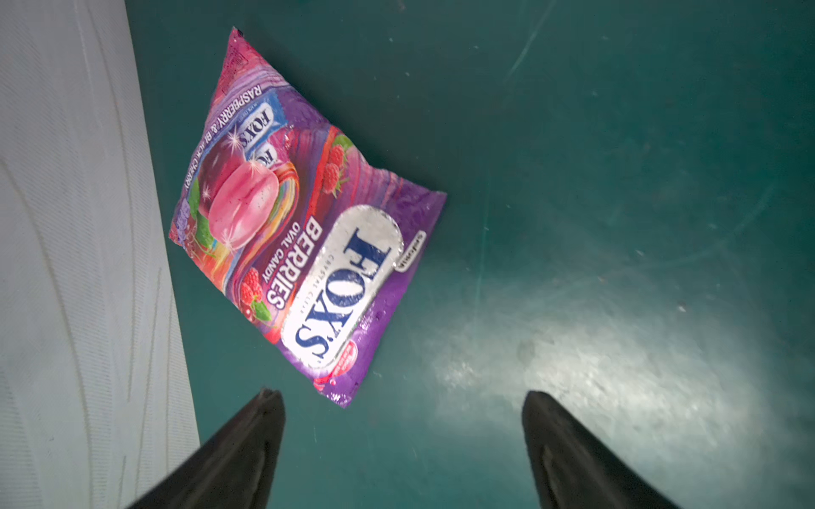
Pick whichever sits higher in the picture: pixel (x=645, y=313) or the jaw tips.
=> Pixel (x=645, y=313)
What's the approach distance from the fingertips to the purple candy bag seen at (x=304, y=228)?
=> 0.068 metres
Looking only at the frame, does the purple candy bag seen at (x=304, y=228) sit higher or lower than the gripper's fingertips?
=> Higher
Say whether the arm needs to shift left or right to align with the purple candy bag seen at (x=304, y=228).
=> Left
